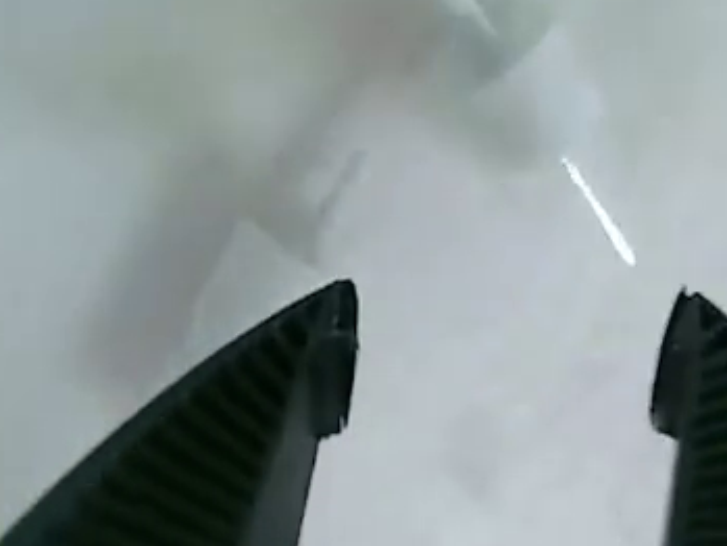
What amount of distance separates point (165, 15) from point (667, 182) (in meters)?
0.094

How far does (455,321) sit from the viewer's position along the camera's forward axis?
17.0 centimetres

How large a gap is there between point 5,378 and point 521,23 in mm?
105

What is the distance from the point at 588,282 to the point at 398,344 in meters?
0.037

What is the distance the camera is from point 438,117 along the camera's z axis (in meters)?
0.163

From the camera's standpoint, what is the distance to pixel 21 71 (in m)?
0.150

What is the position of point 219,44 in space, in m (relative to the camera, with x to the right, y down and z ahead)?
(-0.024, -0.038, 0.154)

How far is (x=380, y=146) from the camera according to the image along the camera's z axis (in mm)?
162

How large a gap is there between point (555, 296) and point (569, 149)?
27mm

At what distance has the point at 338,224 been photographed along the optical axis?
0.163 meters

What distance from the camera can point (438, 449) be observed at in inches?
6.82

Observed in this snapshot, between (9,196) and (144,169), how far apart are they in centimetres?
2.1

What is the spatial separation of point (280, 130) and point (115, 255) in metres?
0.034

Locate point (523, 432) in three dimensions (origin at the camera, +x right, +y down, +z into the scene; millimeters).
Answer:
(30, 30, 176)

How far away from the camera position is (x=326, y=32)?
15.7 cm

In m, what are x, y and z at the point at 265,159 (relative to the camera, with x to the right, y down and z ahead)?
(-0.016, -0.019, 0.159)

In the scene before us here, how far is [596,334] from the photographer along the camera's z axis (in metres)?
0.175

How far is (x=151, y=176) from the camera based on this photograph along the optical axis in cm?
15.6
